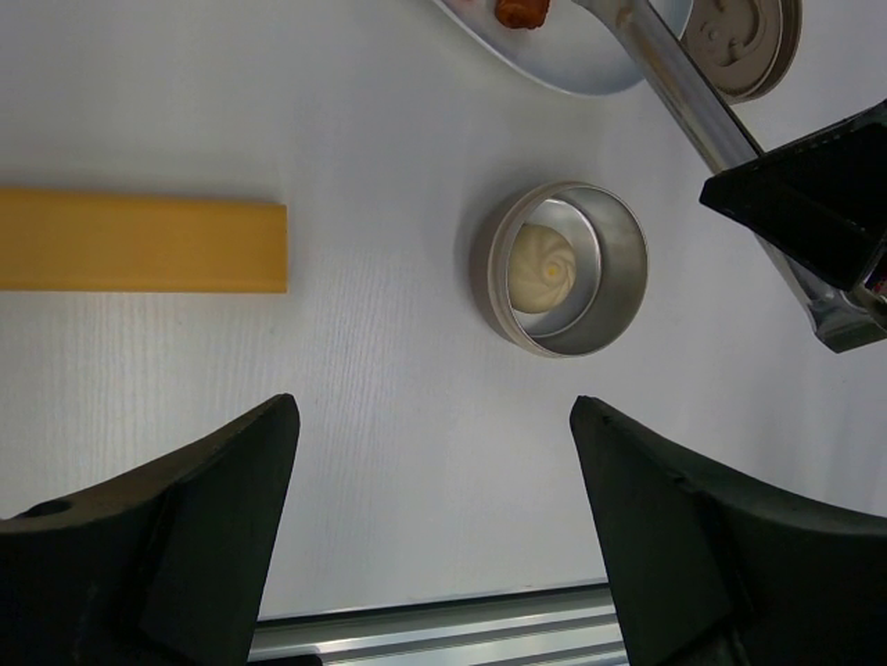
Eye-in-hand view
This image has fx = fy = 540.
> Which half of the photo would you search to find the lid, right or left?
right
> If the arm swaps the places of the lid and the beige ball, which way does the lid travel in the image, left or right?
left
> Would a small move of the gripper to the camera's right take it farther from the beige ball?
no
